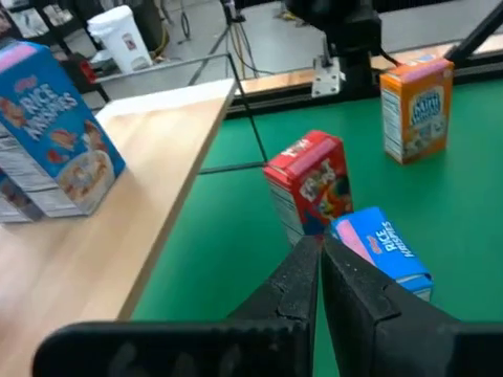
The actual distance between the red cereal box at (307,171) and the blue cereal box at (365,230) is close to 3.7 in.
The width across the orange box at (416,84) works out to 3.3 in.
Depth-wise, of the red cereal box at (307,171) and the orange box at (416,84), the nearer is the red cereal box.
